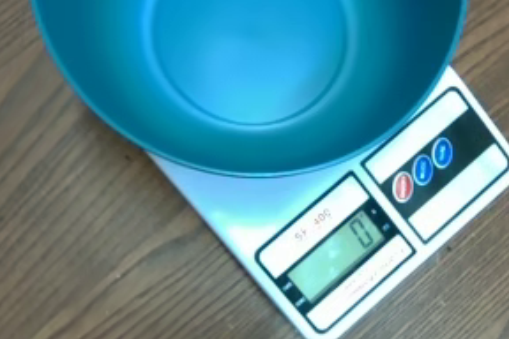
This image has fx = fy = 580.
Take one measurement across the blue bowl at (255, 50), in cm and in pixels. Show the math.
True span ≈ 14.9 cm
Opposite edges: (53, 56), (451, 56)
Span in pixels = 451 − 53 = 398 px
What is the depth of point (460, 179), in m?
0.308
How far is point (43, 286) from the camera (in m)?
0.298
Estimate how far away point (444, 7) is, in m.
0.233
